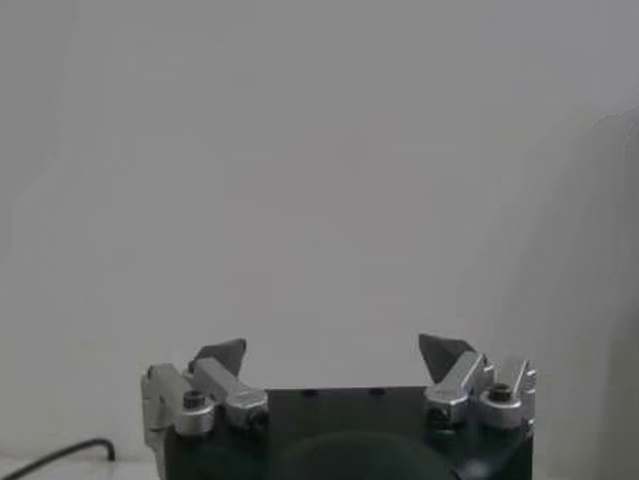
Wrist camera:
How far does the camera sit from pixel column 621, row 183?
57.5 cm
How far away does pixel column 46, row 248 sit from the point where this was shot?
51.5 cm
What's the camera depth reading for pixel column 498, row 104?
56.3 cm
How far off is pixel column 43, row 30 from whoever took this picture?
51.5 cm
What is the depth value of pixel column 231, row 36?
53.4 cm
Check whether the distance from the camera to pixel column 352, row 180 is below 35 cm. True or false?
false
